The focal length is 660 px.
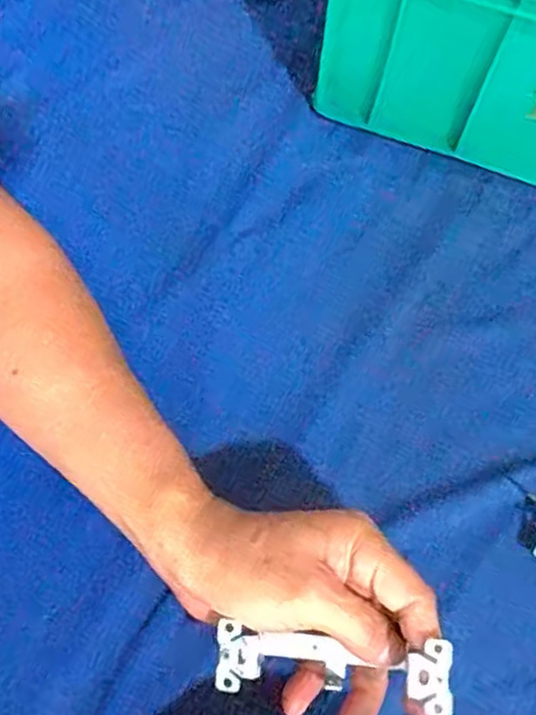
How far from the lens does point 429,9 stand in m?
0.432

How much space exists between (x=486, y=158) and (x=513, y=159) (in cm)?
1.9

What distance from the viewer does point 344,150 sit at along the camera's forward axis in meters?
0.535

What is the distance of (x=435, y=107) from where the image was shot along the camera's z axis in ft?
1.605

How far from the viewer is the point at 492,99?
1.548 feet

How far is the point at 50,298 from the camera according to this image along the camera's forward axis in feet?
1.191

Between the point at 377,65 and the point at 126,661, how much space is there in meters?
0.424

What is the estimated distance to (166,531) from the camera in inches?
12.46

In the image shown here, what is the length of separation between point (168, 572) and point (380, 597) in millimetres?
103

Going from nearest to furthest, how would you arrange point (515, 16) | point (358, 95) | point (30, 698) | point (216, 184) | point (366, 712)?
point (366, 712)
point (30, 698)
point (515, 16)
point (358, 95)
point (216, 184)

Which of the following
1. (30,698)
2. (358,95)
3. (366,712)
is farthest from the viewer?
(358,95)

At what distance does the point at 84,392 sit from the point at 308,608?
162 mm

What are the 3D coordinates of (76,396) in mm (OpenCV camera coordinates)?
(-104, 21, 351)

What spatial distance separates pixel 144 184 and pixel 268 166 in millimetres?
106

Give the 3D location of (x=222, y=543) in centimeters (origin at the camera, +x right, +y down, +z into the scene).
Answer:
(-2.2, 8.8, 30.5)

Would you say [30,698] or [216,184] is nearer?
[30,698]

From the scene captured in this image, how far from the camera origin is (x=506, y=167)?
510mm

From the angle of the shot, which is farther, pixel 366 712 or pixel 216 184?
pixel 216 184

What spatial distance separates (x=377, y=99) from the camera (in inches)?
19.66

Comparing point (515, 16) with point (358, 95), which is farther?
point (358, 95)

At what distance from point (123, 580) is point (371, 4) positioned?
0.392 metres

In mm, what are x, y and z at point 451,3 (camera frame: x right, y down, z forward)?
(111, -216, 423)

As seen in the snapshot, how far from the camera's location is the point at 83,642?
0.367 metres
